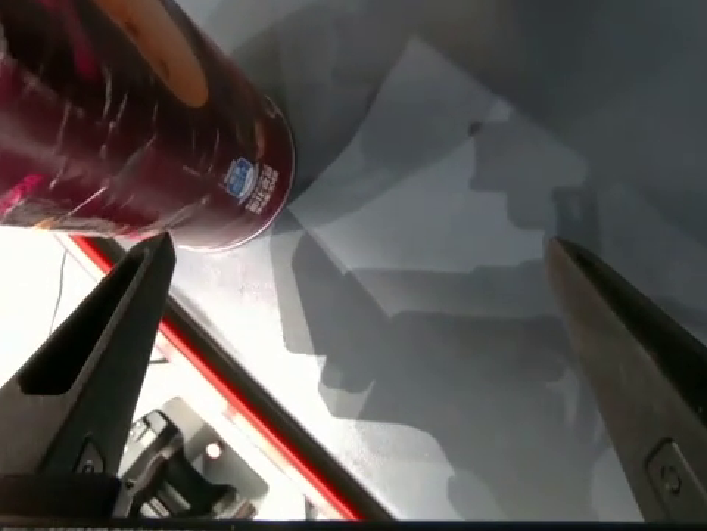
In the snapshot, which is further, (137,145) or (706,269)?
(706,269)

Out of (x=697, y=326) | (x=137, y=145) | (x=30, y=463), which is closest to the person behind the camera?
(x=30, y=463)

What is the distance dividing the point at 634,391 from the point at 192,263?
16.1 cm

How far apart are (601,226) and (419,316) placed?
76 mm

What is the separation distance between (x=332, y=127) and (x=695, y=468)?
0.162 meters

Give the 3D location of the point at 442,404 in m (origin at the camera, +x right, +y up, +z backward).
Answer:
(0.034, -0.053, -0.185)

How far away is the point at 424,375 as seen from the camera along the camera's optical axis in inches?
7.34

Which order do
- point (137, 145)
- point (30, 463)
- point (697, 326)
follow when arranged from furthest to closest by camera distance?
point (697, 326)
point (137, 145)
point (30, 463)

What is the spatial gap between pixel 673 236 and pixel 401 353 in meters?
0.110

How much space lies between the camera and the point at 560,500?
0.180 meters

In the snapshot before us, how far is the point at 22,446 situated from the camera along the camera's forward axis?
65 millimetres

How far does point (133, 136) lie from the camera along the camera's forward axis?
0.095m

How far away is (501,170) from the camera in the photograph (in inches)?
7.48

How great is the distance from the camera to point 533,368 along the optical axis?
0.603 ft

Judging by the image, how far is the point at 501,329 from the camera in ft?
0.609

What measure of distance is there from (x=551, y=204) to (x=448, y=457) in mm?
104

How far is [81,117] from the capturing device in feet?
0.272

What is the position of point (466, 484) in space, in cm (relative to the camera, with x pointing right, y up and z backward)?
(4.2, -8.2, -18.2)

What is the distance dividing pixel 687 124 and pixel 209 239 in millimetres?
182

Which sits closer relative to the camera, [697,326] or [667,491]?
[667,491]

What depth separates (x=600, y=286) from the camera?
0.104 metres

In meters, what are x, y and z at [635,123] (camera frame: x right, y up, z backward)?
(0.107, 0.054, -0.187)
